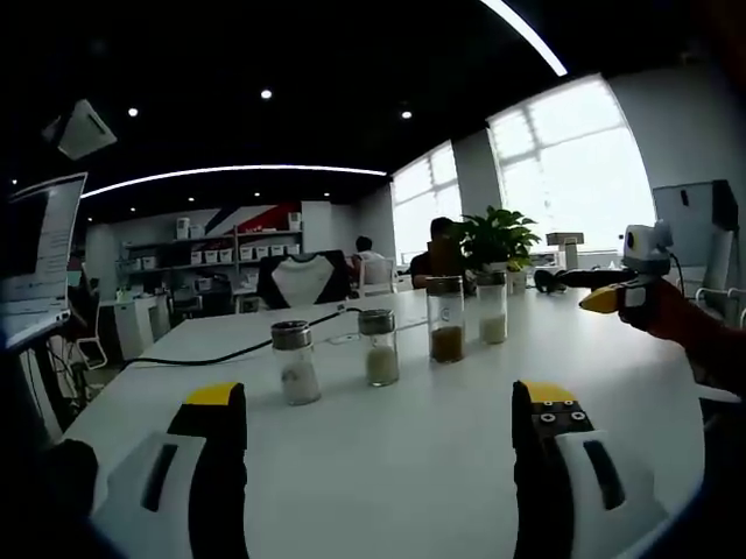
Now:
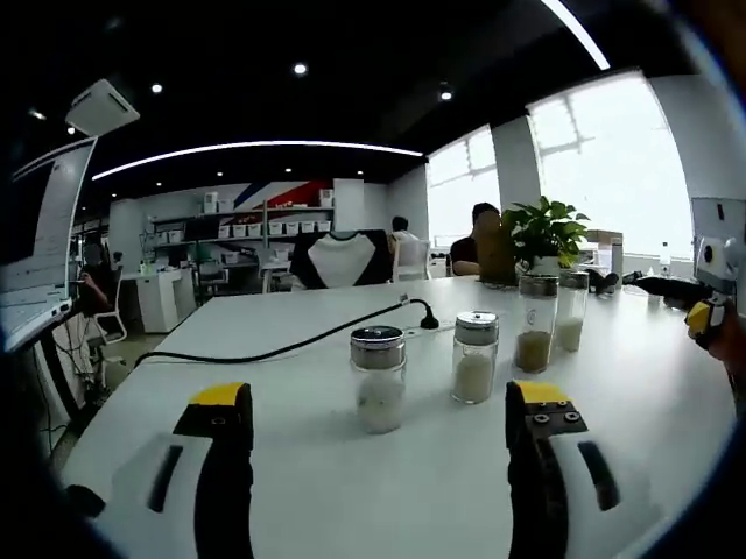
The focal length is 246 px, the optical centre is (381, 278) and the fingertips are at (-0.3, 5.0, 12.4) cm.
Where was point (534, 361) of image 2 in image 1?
[445, 352]
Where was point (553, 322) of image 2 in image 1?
[467, 317]
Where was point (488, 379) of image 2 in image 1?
[393, 364]
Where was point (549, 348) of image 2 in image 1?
[462, 341]
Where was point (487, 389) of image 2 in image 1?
[393, 373]
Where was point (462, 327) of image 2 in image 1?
[363, 321]
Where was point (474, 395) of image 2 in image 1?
[383, 378]
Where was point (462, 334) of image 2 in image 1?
[364, 327]
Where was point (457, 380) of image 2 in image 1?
[368, 367]
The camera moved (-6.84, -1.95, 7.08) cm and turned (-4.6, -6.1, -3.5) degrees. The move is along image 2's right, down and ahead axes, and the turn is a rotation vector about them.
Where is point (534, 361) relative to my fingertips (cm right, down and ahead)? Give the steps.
Same point in image 1: (445, 352)
Lens distortion: too large to triangulate
Depth by eye ≈ 25.3 cm
Right of the camera ≈ 19.3 cm
Down from the camera ≈ 10.4 cm
From the fingertips = (right, down, depth) - fingertips = (19.3, 10.4, 25.3) - (-0.3, 5.0, 12.4) = (19.6, 5.4, 12.9) cm
Between the fingers? no
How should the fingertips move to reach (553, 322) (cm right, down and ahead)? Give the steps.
Same point in image 1: (467, 317)
Lens distortion: too large to triangulate
Depth by eye ≈ 24.9 cm
Right of the camera ≈ 21.5 cm
Down from the camera ≈ 5.4 cm
From the fingertips = (right, down, depth) - fingertips = (21.5, 5.4, 24.9) - (-0.3, 5.0, 12.4) = (21.8, 0.4, 12.5) cm
Between the fingers? no
